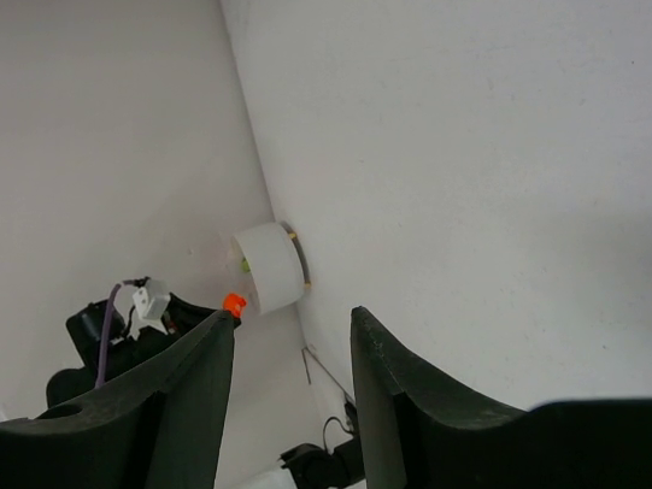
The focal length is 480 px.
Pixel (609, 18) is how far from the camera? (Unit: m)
About 0.222m from the camera.
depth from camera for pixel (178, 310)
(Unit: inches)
Roughly 26.7in from the viewpoint.
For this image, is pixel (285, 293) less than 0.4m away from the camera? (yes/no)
No.
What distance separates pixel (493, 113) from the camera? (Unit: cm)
I'd say 30.6cm.
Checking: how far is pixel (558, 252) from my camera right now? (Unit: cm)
Maybe 29.1cm.
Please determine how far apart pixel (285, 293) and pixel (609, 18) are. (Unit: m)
Best guess: 0.622m.
